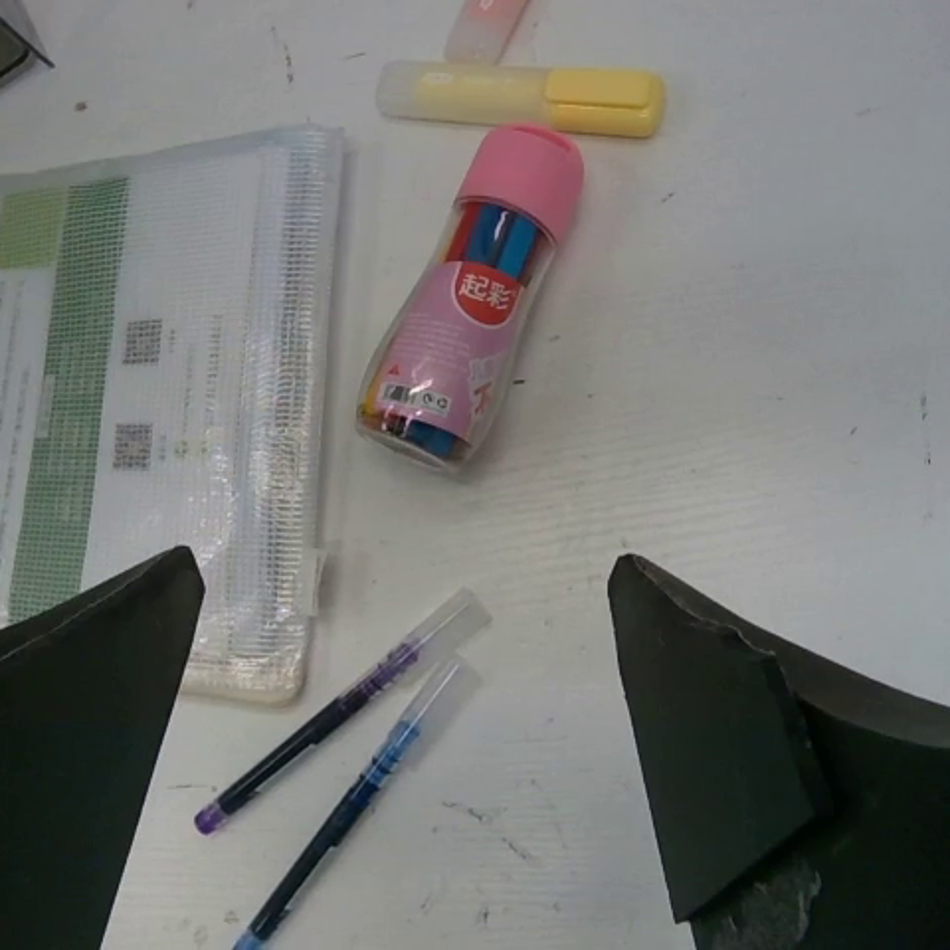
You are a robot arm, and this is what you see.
Q: what sideways move puts the gripper in line with the highlighter at (569, 99)?
A: It's 0.056 metres right.
Q: whats the distance to the pink cap at (525, 169) from the gripper fingers
A: approx 0.179 metres
Q: How deep is the highlighter at (569, 99) relative to the fingertips, in the gripper's pointing direction?
A: Close to 0.221 metres.
